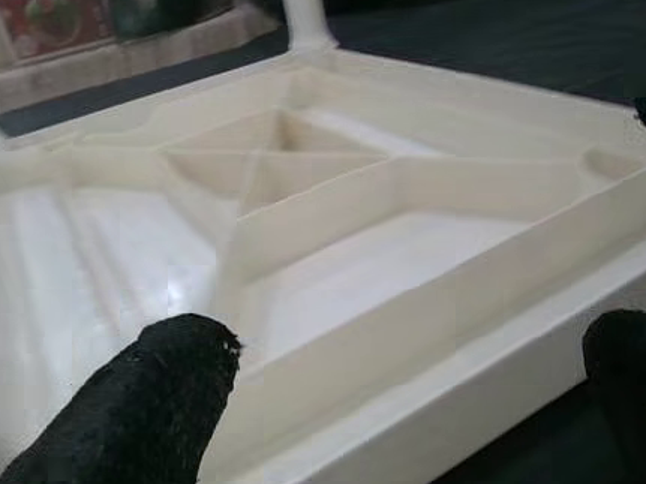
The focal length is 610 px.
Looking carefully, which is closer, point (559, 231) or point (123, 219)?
point (559, 231)

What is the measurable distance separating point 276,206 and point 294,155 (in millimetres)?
72

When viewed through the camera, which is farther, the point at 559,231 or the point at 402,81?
the point at 402,81

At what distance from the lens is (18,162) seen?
492mm

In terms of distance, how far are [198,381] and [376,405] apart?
0.422 ft

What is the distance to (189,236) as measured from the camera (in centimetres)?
35.7

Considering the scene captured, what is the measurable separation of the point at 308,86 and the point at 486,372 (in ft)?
1.418

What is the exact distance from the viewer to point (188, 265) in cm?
32.7

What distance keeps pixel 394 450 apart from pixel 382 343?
2.00 inches

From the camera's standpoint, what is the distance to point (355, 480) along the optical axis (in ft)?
0.524

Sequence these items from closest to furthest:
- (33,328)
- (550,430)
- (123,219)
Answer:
(550,430) < (33,328) < (123,219)

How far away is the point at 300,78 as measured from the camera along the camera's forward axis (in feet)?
1.854

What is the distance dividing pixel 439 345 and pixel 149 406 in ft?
0.520

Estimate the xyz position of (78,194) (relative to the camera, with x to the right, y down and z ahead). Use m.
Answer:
(-0.177, -0.034, 0.455)

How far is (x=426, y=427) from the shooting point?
0.168 m

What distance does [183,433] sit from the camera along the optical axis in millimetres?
79

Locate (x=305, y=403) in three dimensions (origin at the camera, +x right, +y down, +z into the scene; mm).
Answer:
(-6, 54, 200)

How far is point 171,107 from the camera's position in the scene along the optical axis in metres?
0.545

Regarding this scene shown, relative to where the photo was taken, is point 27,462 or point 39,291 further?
point 39,291

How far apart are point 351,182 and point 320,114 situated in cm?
21.6

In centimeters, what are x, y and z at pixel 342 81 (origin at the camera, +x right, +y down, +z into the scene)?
(1.8, -14.2, 54.5)

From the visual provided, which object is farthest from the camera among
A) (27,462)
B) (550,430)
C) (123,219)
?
(123,219)

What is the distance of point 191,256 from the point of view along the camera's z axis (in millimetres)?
335
